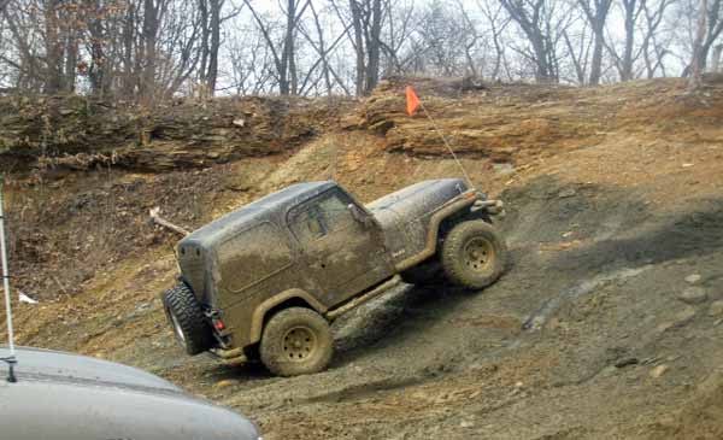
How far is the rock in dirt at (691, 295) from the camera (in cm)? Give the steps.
Opposite edges: (678, 296), (707, 296)
Actual size ≈ 27.1 cm
Size in pixels = 707 − 678 = 29 px
Focal length ≈ 770 px
Distance = focal length × actual size / size in pixels = 770 × 27.1 / 29 = 719.6 cm
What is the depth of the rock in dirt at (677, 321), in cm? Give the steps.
Opposite edges: (658, 331), (696, 309)
Actual size ≈ 38.7 cm
Size in pixels = √((696 − 658)² + (331 − 309)²) = 44 px
Distance = focal length × actual size / size in pixels = 770 × 38.7 / 44 = 677.3 cm
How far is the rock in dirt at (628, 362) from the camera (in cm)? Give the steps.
Opposite edges: (613, 365), (638, 359)
Actual size ≈ 21.2 cm
Size in pixels = √((638 − 613)² + (365 − 359)²) = 26 px
Distance = focal length × actual size / size in pixels = 770 × 21.2 / 26 = 627.8 cm
